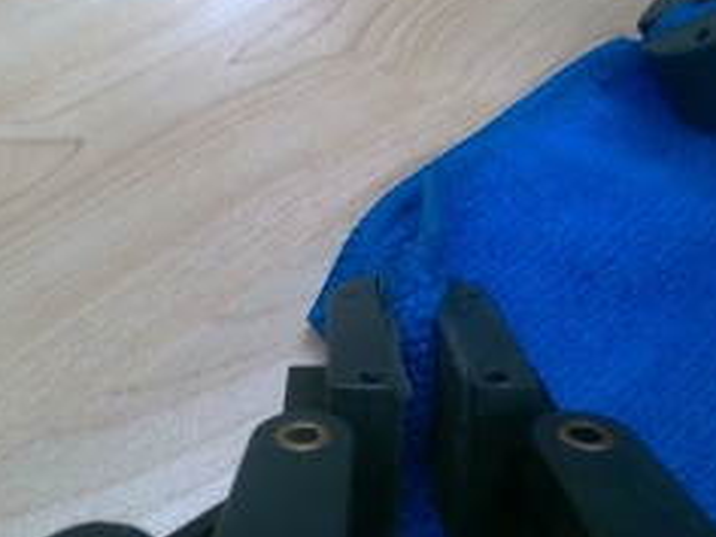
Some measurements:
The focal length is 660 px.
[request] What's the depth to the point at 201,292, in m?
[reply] About 0.121 meters from the camera.
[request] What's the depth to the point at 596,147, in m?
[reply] About 0.130 meters from the camera.
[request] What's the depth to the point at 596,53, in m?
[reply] About 0.149 meters from the camera.
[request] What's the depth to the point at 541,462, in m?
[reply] About 0.065 meters from the camera.
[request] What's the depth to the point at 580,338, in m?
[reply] About 0.104 meters from the camera.
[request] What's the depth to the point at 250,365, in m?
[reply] About 0.116 meters from the camera.
